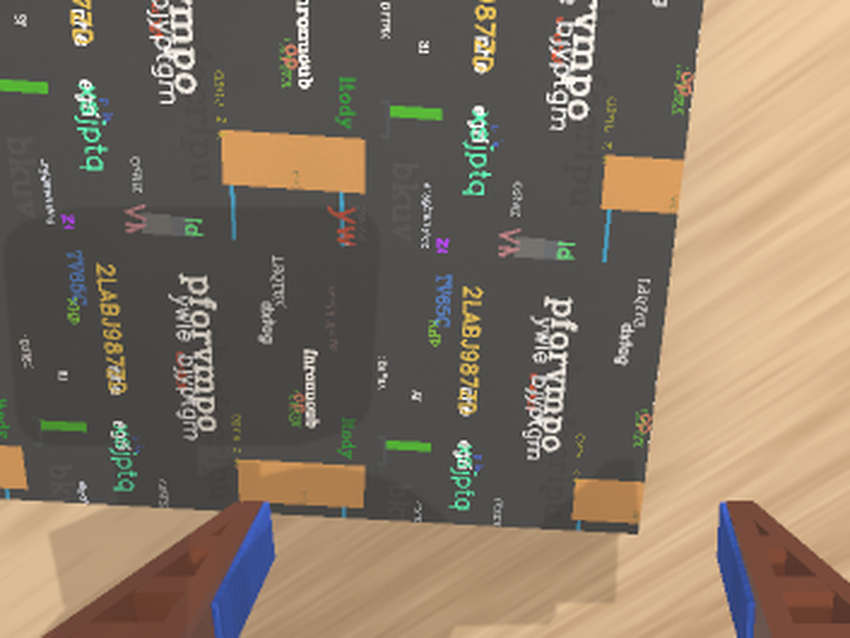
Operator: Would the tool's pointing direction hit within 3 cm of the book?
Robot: no
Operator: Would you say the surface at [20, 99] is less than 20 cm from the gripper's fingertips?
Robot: yes
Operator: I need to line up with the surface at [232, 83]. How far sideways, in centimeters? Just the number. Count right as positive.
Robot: -4.5
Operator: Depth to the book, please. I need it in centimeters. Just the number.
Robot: 16.3
